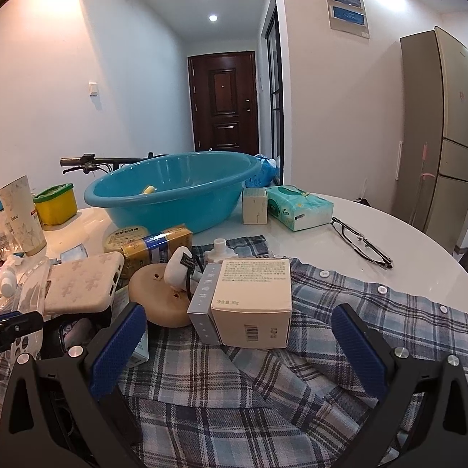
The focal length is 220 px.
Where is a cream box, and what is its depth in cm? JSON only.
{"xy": [252, 299], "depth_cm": 15.4}
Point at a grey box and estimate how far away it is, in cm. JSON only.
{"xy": [202, 306], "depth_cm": 16.7}
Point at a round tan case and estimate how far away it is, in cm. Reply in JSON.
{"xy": [162, 295], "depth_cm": 19.8}
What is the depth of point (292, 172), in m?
1.490
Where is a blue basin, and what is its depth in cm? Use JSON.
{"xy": [173, 194], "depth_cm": 26.0}
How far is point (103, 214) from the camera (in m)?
0.477
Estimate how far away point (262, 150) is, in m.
3.545
